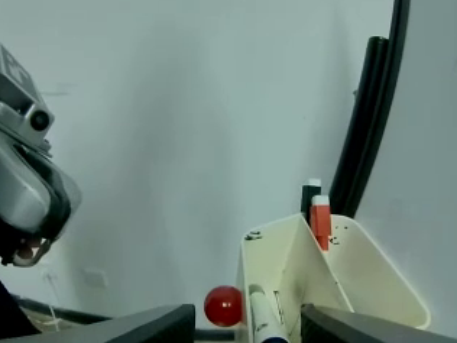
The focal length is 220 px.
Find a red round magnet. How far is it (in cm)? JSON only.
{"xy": [224, 304], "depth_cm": 14.0}
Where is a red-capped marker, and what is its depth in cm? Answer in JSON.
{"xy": [321, 223], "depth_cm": 15.8}
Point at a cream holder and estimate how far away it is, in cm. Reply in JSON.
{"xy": [363, 277], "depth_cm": 16.0}
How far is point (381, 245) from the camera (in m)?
0.15
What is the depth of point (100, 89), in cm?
49.4
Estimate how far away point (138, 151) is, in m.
0.57
